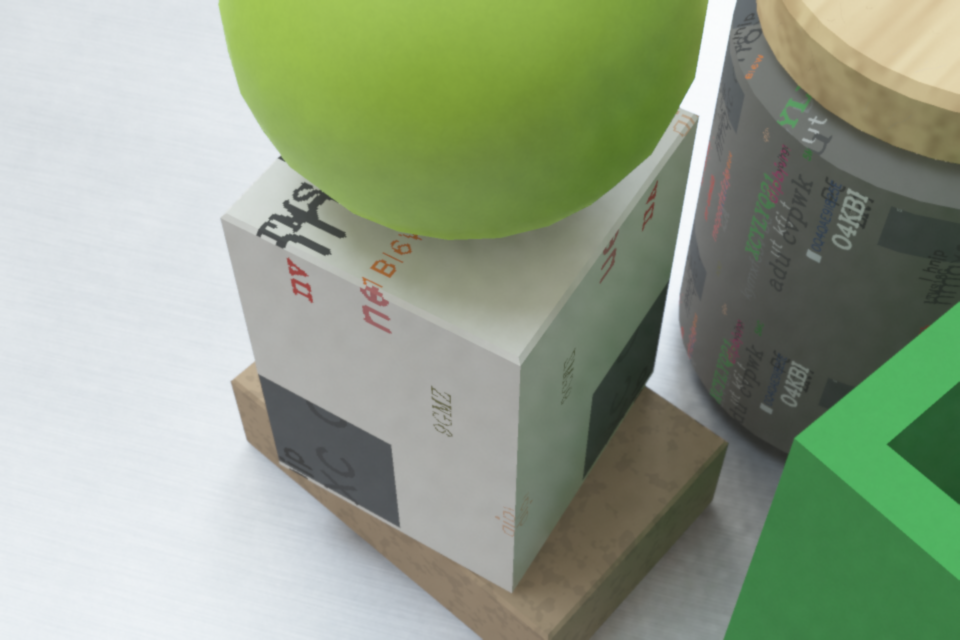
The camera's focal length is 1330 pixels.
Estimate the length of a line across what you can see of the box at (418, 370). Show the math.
Actual size: about 8.1 cm
Edge pixels: (262, 389), (658, 342)
Size in the image = sqrt((658 - 262)^2 + (389 - 342)^2) = 399 px
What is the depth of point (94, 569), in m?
0.289
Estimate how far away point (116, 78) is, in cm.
38.1
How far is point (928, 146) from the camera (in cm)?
22.1
